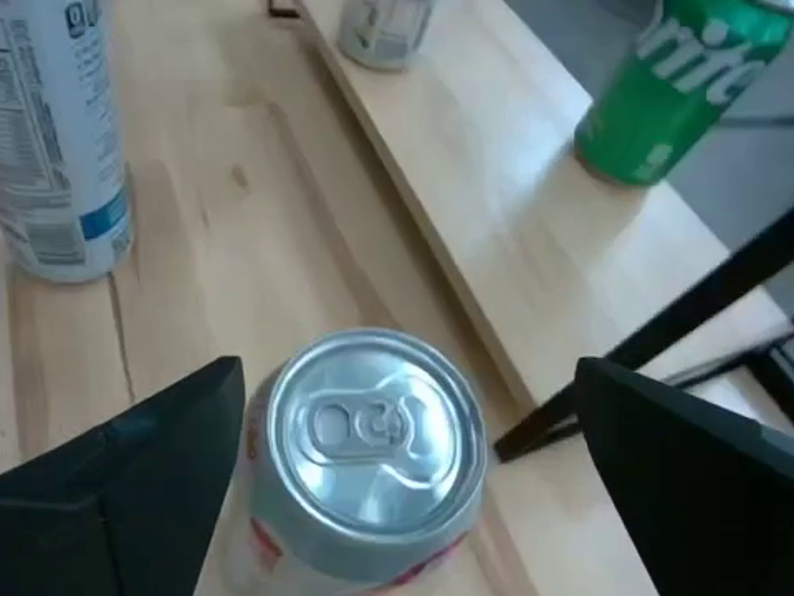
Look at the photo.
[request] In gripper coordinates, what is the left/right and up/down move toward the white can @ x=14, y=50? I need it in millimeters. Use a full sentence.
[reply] The gripper should go 125 mm to the left and 70 mm up.
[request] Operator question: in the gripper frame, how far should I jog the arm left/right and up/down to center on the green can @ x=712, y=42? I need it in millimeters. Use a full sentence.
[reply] Move the gripper 158 mm to the right and 82 mm up.
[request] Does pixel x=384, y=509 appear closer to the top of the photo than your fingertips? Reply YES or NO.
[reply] NO.
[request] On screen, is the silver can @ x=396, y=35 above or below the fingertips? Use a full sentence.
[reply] The silver can @ x=396, y=35 appears above the fingertips in the picture.
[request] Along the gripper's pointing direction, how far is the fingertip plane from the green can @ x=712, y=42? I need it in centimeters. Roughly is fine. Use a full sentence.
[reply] Along where the gripper points, the separation between its tips and the green can @ x=712, y=42 is 20 cm.
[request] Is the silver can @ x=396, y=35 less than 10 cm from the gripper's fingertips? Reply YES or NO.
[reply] NO
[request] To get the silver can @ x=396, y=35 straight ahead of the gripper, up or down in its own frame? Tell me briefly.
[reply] Move up.
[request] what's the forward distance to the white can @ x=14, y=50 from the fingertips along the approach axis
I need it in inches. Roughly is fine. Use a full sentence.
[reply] Measured along the approach axis, the fingertips are short of the white can @ x=14, y=50 by 3 in.
